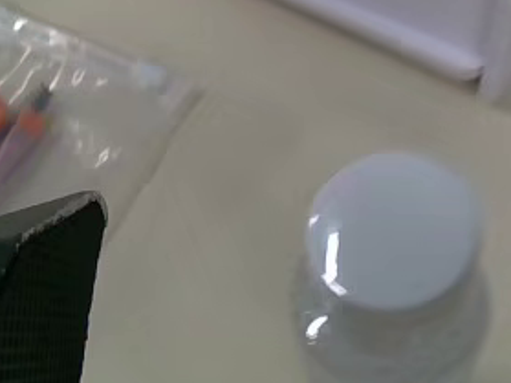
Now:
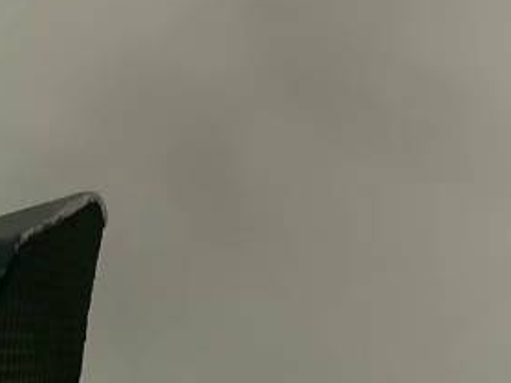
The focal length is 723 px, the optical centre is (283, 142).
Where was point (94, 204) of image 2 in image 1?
on the gripper
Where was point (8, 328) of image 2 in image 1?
on the gripper
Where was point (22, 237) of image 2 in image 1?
on the gripper
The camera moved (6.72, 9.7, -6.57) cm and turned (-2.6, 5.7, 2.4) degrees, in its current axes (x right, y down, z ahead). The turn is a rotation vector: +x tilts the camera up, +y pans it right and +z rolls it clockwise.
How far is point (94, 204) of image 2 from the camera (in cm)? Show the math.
Match in image 1: it moves with the camera, so can't triangulate
Estimated depth: about 10.2 cm
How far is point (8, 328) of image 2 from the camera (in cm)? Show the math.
Match in image 1: it moves with the camera, so can't triangulate
Estimated depth: about 6.8 cm
